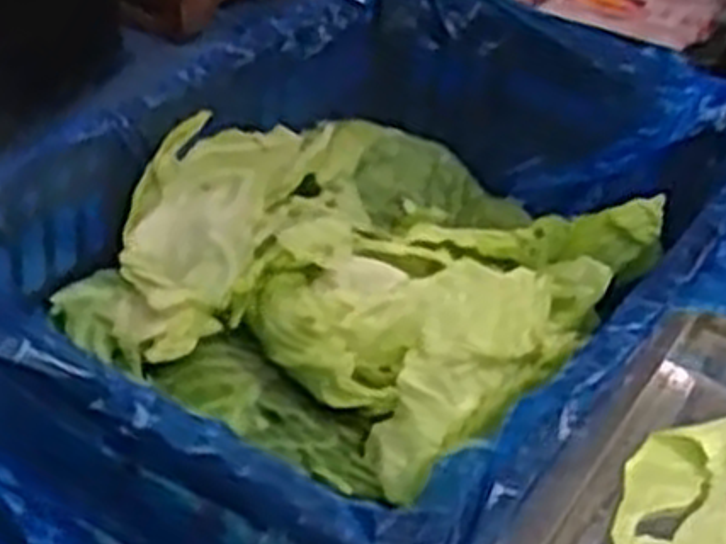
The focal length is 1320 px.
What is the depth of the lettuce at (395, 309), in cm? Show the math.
Edge pixels: (53, 317), (664, 198)
Actual size ≈ 37.4 cm
Size in pixels = sqrt((664 - 53)^2 + (317 - 198)^2) = 622 px
Distance = focal length * actual size / size in pixels = 1320 * 37.4 / 622 = 79.4 cm
